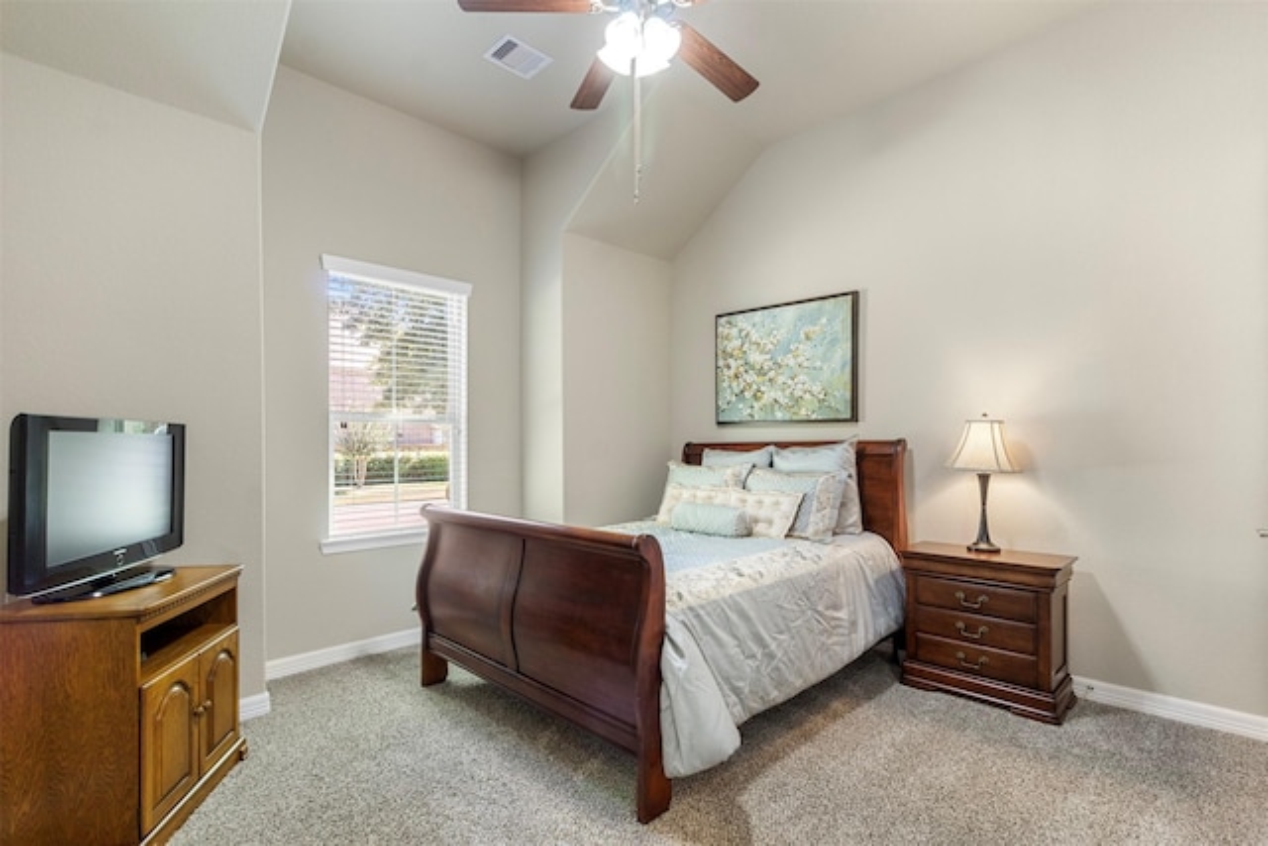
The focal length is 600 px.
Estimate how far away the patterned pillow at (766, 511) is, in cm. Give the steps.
Opposite edges: (730, 499), (801, 504)
Real span ≈ 38.4 cm
Apparent span = √((801 − 730)² + (504 − 499)²) = 71 px
Depth = focal length × real span / apparent span = 600 × 38.4 / 71 = 324.5 cm
